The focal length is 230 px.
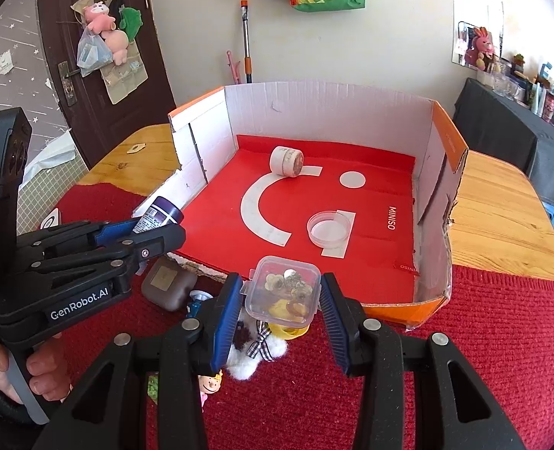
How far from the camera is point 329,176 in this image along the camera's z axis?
0.29m

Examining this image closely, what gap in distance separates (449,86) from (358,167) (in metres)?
1.09

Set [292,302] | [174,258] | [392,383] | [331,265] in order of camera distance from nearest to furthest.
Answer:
1. [392,383]
2. [292,302]
3. [174,258]
4. [331,265]

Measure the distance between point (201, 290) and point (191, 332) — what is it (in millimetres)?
135

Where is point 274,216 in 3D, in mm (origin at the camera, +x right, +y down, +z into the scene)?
(-3, -9, 248)

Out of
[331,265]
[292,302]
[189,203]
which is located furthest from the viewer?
[189,203]

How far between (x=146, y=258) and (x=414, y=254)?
8.50 inches

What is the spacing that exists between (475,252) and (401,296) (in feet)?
0.41

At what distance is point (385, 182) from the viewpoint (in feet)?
0.86

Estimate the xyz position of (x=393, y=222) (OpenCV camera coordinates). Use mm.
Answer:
(119, -2, 221)

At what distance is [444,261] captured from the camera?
0.431ft

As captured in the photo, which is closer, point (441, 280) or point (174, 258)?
point (441, 280)

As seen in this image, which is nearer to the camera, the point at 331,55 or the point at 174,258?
the point at 174,258

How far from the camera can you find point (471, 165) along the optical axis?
28.6 centimetres

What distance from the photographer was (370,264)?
0.19 meters

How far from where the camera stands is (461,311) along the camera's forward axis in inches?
5.83

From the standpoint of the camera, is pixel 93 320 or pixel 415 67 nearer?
pixel 93 320

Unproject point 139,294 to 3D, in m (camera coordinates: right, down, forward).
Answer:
(-0.139, 0.071, 0.202)

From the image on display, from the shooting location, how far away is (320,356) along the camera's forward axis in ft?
0.49

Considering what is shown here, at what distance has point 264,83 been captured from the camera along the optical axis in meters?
0.27

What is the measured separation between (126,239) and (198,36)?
1503mm

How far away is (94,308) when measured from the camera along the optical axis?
0.08 m

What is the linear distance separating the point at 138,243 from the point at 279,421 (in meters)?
0.15
